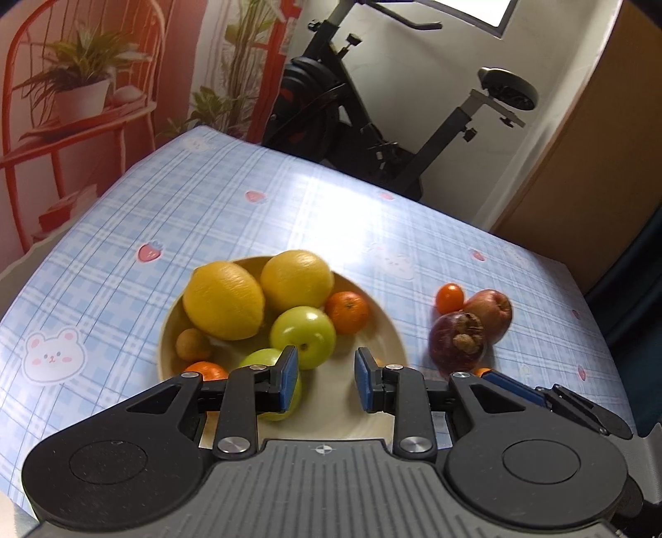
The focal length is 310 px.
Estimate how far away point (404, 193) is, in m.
1.076
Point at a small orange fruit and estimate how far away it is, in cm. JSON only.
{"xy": [348, 311], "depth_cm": 25.4}
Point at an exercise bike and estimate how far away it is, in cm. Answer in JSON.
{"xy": [304, 126], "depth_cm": 109.7}
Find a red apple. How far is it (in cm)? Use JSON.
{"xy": [490, 305], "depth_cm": 29.1}
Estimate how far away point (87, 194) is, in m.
0.594
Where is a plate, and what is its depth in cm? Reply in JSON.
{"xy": [329, 411], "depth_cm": 22.1}
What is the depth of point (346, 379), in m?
0.243
